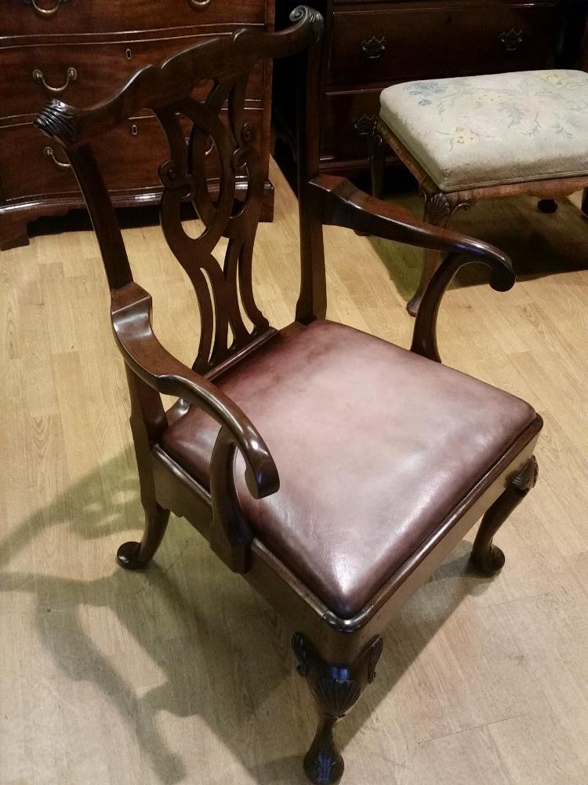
Question: How far away does the cabriole front leg located at x=498, y=516 sit from the point where this was shot in meters?
Answer: Around 1.90 m.

Question: What's the camera's distance to the brown leather seat cushion in meters?
Answer: Around 1.63 m.

Question: How far back from the lens is the chair arm scroll located at x=188, y=387 in meters?
Answer: Around 1.49 m.

Question: How far is the chair rear leg located at x=144, y=442 from me, looking through this camera in meters?
Answer: Around 1.72 m.

